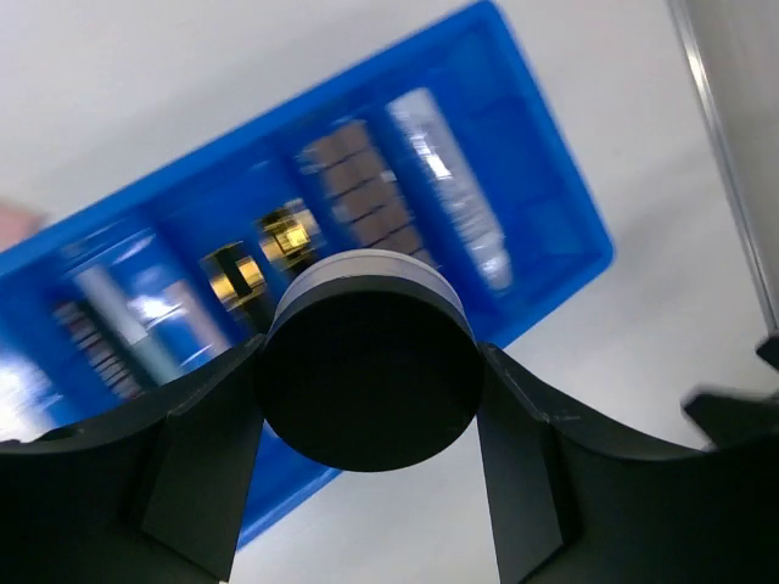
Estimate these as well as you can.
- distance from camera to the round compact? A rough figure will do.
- 124 mm.
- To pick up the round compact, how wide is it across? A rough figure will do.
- 58 mm.
